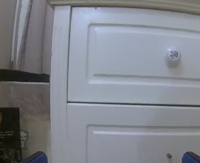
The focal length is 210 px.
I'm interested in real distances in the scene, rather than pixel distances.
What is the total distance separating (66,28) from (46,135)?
30.0cm

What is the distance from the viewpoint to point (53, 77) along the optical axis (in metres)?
0.388

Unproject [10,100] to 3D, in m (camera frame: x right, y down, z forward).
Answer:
(-0.238, 0.046, 0.513)

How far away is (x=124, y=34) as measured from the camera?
38.8 centimetres

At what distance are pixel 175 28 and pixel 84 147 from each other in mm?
290

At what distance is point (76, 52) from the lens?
0.392m

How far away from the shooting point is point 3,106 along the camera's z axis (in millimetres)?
511

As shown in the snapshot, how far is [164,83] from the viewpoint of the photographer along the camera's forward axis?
1.262 feet

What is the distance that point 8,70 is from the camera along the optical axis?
1.597 feet

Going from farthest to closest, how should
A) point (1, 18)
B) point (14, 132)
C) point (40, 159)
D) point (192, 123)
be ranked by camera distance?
point (1, 18)
point (14, 132)
point (192, 123)
point (40, 159)

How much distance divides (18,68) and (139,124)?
0.687 meters

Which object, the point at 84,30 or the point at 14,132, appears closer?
the point at 84,30

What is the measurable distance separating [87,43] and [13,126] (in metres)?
0.313

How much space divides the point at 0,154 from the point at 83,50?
36.8 centimetres

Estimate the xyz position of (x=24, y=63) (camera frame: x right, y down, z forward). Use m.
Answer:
(-0.331, -0.081, 0.864)

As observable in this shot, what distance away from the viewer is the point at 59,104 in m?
0.386

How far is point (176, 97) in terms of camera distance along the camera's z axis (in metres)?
0.381

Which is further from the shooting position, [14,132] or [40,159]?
[14,132]

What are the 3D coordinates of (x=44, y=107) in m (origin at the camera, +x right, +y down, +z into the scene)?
(-0.150, 0.067, 0.537)

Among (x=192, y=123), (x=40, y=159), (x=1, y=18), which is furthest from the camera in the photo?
(x=1, y=18)

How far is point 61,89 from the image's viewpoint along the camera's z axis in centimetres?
38.7

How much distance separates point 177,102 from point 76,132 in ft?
0.662

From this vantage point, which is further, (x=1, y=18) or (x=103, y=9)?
(x=1, y=18)
